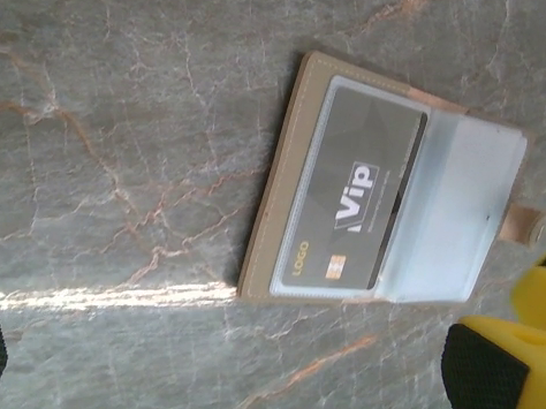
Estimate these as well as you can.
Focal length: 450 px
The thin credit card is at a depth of 190 mm.
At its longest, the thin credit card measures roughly 86 mm.
